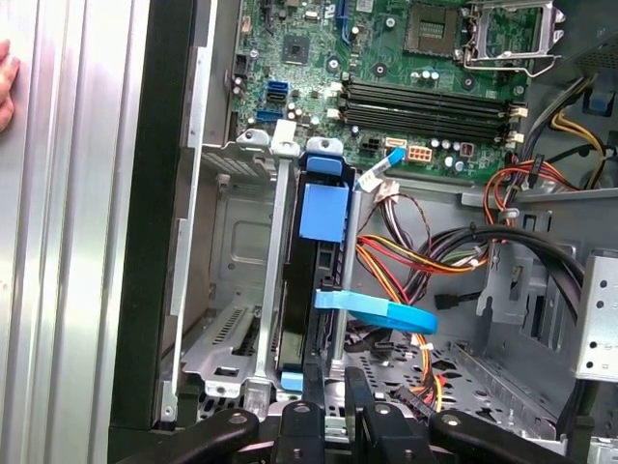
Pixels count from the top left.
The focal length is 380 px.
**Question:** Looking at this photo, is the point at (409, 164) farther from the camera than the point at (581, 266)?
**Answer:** yes

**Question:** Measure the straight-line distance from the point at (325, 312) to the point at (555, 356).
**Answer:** Approximately 6.7 inches.

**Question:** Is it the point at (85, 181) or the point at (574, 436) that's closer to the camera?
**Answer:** the point at (574, 436)

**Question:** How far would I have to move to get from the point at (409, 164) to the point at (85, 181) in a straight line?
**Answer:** Around 11.2 inches, point to point.

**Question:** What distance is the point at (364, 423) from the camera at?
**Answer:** Depth: 4.3 inches.

